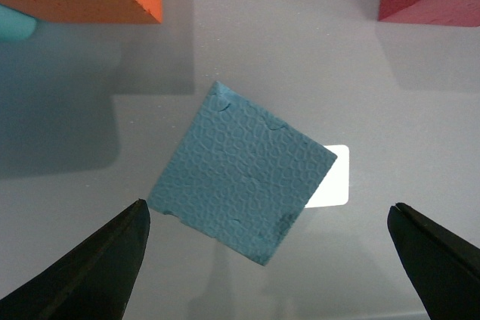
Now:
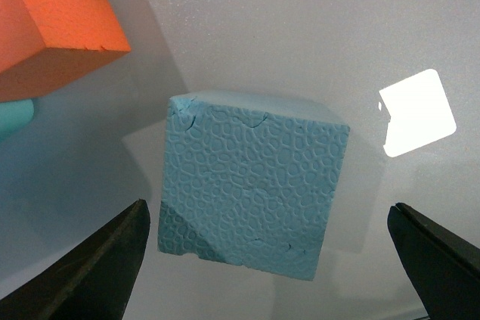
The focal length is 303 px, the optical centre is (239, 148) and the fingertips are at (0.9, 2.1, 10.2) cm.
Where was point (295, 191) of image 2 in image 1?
[281, 190]
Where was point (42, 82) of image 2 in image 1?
[72, 12]
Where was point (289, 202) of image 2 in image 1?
[274, 197]
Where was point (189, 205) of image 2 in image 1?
[192, 173]
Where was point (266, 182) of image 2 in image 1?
[263, 176]
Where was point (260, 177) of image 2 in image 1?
[260, 170]
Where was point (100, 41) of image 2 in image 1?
[150, 5]
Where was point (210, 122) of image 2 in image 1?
[241, 113]
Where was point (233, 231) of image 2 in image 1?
[220, 207]
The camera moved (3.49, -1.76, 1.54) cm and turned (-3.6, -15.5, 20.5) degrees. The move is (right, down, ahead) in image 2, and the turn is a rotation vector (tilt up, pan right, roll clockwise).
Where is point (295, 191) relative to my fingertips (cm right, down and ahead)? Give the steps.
Match in image 1: (281, 190)
Lens distortion: small
Corrected for the turn = (281, 190) rotated by (3.6, 15.5, -20.5) degrees = (378, 140)
Shift in x = 378 - 295 = 83 px
Pixels from centre = 378 - 239 = 139 px
Depth = (focal length × move right - pixels from centre × move ahead) / shift = (303 × 3.49 - 139 × 1.54) / 83 = (1057.47 - 214.06) / 83 = 843.41 / 83 = 10.2 cm
Right of the camera = (x - centre x) × depth / focal length = (295 - 239) × 10.2 / 303 = 1.9 cm
Down from the camera = (y - centre y) × depth / focal length = (191 - 148) × 10.2 / 303 = 1.4 cm
Offset = (right, down, depth) - fingertips = (1.9, 1.4, 10.2) - (0.9, 2.1, 10.2) = (1.0, -0.7, 0.0) cm
Would closing now pinch that exact spot? yes
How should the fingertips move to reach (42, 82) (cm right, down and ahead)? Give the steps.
Match in image 1: (72, 12)
Lens distortion: small
Corrected for the turn = (72, 12) rotated by (3.6, 15.5, -20.5) degrees = (128, 54)
Shift in x = 128 - 42 = 86 px
Pixels from centre = 128 - 239 = -111 px
Depth = (focal length × move right - pixels from centre × move ahead) / shift = (303 × 3.49 - (-111) × 1.54) / 86 = (1057.47 - (-170.94)) / 86 = 1228.41 / 86 = 14.3 cm
Right of the camera = (x - centre x) × depth / focal length = (42 - 239) × 14.3 / 303 = -9.3 cm
Down from the camera = (y - centre y) × depth / focal length = (82 - 148) × 14.3 / 303 = -3.1 cm
Offset = (right, down, depth) - fingertips = (-9.3, -3.1, 14.3) - (0.9, 2.1, 10.2) = (-10.2, -5.2, 4.1) cm
Would closing now pinch that exact spot? no
